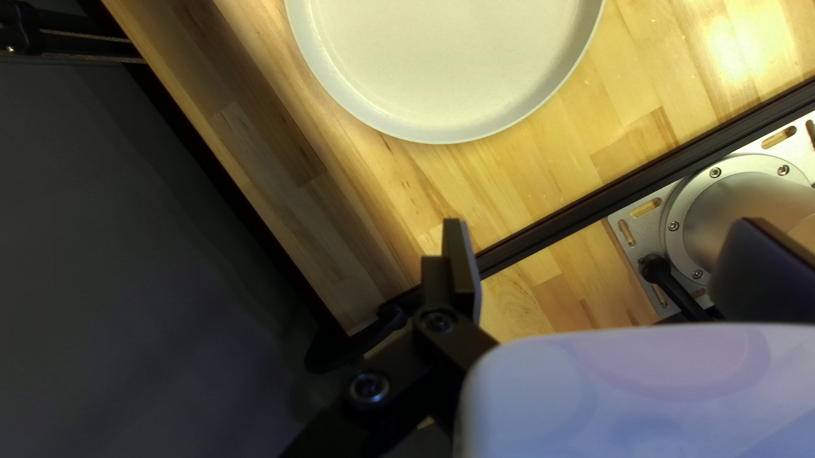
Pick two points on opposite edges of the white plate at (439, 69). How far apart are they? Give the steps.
Real span ≈ 21.2 cm
Edges: (312, 71), (571, 71)
Apparent span = 571 - 312 = 259 px
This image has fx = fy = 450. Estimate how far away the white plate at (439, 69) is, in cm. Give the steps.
Distance from the camera = focal length · real span / apparent span = 450 · 21.2 / 259 = 36.8 cm
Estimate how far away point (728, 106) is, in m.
0.382
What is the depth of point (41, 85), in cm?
42.8
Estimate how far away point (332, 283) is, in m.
0.462
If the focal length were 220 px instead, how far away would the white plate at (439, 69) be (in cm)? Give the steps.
Distance from the camera = focal length · real span / apparent span = 220 · 21.2 / 259 = 18.0 cm
